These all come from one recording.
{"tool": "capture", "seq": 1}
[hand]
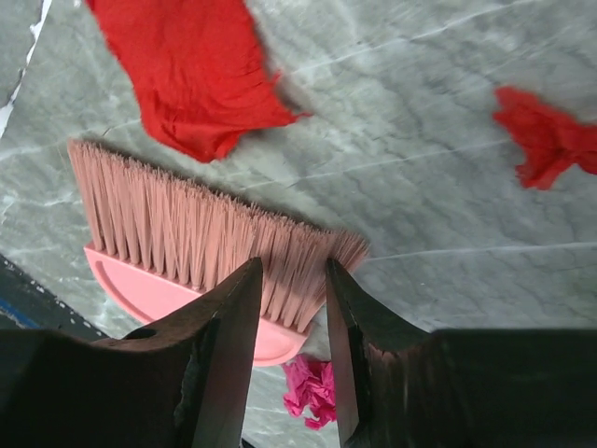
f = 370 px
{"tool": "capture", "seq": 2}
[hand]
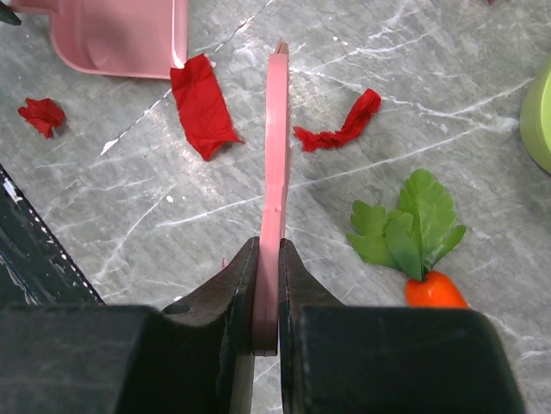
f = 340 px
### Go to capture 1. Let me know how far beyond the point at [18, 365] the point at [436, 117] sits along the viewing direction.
by 7.4 centimetres

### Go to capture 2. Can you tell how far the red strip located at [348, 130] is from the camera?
Somewhere near 31.3 centimetres.

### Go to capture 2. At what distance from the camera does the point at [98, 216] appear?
About 36.3 centimetres.

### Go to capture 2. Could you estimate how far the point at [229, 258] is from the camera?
I'd say 34.7 centimetres.

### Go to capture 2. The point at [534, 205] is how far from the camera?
30.6 centimetres or so.

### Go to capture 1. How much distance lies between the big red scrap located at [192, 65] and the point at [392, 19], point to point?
Around 6.1 centimetres, point to point.

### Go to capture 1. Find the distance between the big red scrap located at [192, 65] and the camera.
The depth is 11.4 centimetres.

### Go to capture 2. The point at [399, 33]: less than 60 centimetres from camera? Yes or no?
Yes

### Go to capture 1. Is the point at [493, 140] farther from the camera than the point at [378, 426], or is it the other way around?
The point at [493, 140], I'd say.

